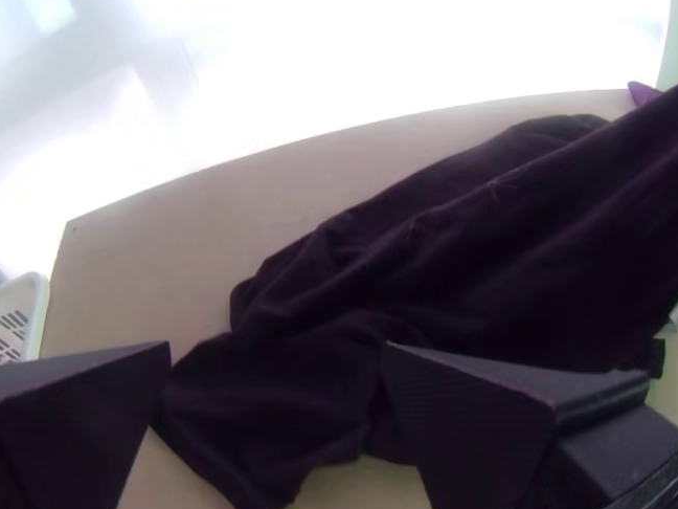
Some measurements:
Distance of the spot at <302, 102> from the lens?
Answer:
53.5 centimetres
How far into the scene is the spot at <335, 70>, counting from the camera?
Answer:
51.0 centimetres
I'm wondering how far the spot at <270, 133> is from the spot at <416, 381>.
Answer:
53.9 centimetres
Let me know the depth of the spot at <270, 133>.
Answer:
55.9 centimetres
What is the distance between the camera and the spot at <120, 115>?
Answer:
44.8 centimetres
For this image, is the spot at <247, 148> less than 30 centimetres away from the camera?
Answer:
nope
